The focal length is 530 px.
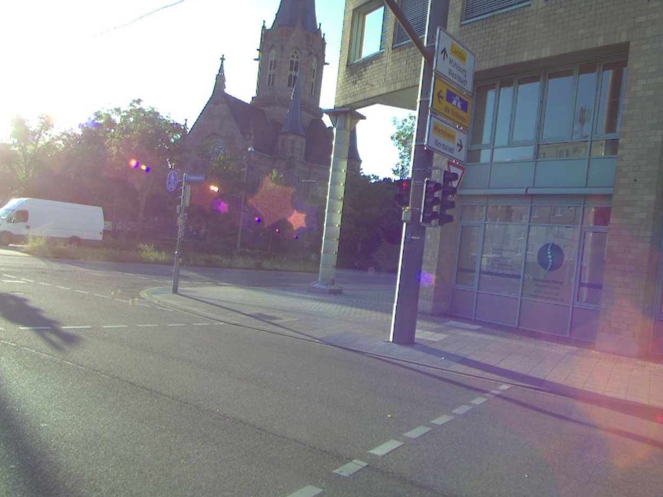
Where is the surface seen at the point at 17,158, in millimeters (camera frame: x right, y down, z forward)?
(-46041, -12664, 78735)

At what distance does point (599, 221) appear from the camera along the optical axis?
13.7 metres

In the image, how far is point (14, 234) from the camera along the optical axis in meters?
29.4

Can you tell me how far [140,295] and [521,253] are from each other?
10626 mm

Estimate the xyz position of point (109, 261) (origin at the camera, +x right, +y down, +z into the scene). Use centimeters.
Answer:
(-1034, 60, 2488)

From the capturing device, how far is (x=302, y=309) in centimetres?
1442

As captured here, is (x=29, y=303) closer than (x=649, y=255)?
Yes

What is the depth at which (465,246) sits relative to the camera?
16.0 meters

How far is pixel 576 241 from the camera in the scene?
13.3 metres

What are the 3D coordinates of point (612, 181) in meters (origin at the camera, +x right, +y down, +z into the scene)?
(6.76, -1.54, 12.81)

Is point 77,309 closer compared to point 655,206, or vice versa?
point 77,309

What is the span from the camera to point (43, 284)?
14.0 metres

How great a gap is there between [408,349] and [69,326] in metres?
5.98

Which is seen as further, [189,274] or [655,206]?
[189,274]

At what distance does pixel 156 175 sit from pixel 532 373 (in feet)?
144

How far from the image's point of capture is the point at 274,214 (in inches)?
2439

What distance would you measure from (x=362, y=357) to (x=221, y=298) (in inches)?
296

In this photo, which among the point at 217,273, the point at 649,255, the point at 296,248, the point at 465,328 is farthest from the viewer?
the point at 296,248

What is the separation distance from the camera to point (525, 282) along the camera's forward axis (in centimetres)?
1421

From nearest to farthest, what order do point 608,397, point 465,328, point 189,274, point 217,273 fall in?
point 608,397 → point 465,328 → point 189,274 → point 217,273

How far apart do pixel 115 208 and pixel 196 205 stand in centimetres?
1476

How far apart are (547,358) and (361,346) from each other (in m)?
3.67

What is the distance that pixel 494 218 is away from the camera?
1639 centimetres
